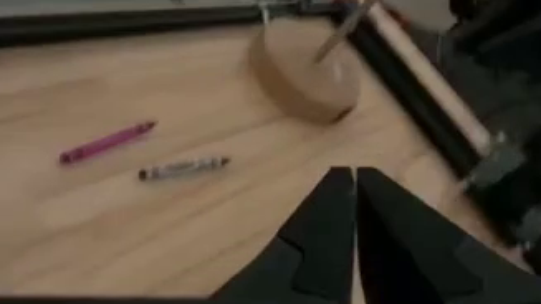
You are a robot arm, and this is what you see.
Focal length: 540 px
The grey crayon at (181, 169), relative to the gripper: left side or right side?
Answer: Looks like left.
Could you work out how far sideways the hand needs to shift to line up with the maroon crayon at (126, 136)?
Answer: Estimate: 0.159m left.
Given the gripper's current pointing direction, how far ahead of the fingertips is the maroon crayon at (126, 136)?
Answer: 0.302m from the fingertips.
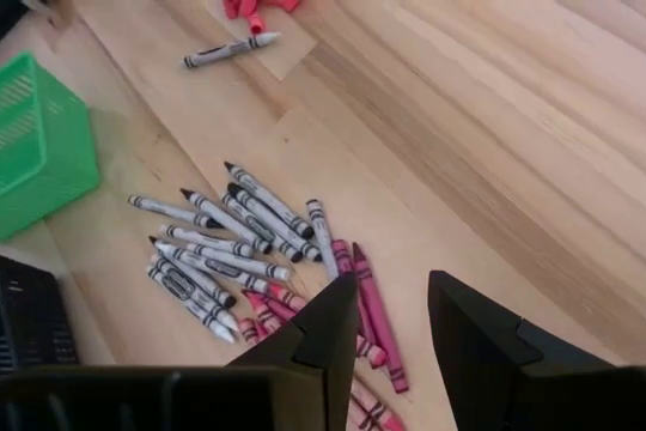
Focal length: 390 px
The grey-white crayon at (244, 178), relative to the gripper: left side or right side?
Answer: Looks like left.
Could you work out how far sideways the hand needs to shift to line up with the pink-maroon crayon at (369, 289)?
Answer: Estimate: 0.005m left.
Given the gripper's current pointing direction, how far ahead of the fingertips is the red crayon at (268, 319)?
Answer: 0.109m from the fingertips.
